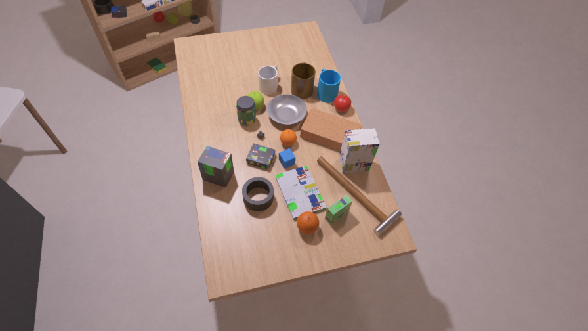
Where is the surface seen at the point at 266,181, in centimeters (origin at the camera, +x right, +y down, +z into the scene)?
(-9.0, 5.3, 128.7)

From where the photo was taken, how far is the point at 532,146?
7.641ft

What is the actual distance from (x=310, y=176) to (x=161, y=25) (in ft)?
5.398

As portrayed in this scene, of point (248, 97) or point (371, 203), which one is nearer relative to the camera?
point (371, 203)

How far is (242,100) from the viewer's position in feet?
4.621

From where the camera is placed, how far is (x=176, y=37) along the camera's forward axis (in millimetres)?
2356

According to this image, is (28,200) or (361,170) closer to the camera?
(361,170)

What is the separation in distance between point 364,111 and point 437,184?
2.052 feet

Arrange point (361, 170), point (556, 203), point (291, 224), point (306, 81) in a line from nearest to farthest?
point (291, 224)
point (361, 170)
point (306, 81)
point (556, 203)

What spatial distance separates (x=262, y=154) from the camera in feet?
4.485

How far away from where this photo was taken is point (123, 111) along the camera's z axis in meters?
2.331

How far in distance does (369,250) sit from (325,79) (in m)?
0.703

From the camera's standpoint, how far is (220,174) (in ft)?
4.114

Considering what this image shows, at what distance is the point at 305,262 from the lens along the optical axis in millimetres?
1193

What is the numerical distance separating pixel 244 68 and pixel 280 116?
0.303 m

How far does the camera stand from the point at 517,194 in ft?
7.030

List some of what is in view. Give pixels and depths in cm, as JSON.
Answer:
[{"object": "hammer", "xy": [362, 199], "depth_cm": 129.5}, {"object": "mug", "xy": [268, 84], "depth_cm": 151.6}, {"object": "box", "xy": [260, 156], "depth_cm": 136.2}]

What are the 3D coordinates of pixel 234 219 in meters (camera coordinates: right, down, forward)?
(-0.192, 0.173, 1.260)
